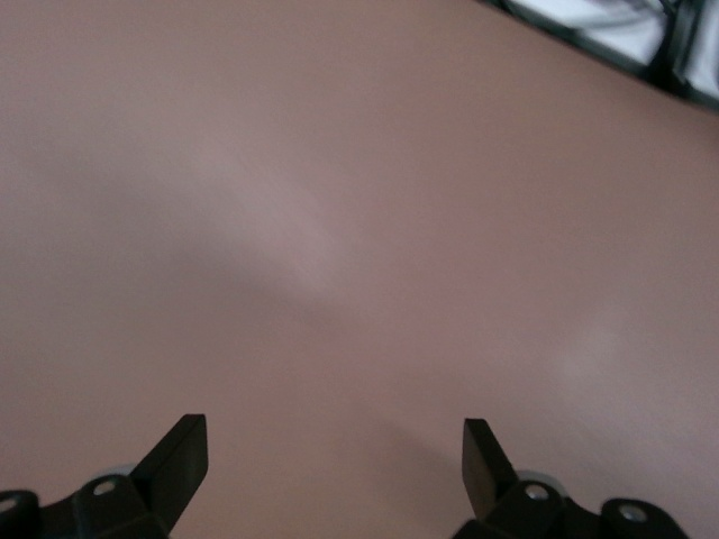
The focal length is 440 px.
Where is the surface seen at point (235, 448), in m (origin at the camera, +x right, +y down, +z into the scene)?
(-0.101, 0.138, 0.343)

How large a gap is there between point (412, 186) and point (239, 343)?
187mm

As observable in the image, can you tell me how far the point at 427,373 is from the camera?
333 mm

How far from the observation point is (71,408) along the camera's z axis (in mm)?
361

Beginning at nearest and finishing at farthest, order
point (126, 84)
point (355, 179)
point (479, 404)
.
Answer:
point (479, 404) < point (355, 179) < point (126, 84)

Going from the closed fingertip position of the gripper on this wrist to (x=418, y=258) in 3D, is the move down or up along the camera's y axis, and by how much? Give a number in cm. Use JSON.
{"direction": "up", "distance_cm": 7.4}

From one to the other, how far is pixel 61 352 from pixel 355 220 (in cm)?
27.4

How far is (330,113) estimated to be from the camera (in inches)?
14.14

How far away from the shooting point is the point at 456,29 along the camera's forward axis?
0.35 meters

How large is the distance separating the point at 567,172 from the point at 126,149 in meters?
0.37

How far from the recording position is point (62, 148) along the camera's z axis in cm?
38.3

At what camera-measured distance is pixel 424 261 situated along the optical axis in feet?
1.12

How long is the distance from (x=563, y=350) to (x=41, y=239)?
0.44 metres

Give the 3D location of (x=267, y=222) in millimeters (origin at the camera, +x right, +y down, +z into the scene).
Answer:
(-78, -42, 356)

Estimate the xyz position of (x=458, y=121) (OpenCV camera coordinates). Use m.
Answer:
(0.077, -0.122, 0.347)

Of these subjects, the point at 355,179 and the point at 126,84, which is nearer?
the point at 355,179

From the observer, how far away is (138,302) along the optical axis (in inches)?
14.29

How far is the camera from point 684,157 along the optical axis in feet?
1.07

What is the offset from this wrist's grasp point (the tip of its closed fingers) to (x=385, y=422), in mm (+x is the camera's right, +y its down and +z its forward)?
(28, 51, 169)

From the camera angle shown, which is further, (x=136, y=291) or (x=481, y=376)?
(x=136, y=291)

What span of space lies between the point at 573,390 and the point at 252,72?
0.36 m

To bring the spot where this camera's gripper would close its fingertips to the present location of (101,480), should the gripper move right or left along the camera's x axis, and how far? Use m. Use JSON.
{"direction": "left", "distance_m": 0.056}

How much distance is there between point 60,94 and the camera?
388 millimetres

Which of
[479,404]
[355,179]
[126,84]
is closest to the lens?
[479,404]

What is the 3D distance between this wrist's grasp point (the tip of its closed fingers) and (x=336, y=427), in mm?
181

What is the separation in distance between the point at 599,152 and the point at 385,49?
18.9cm
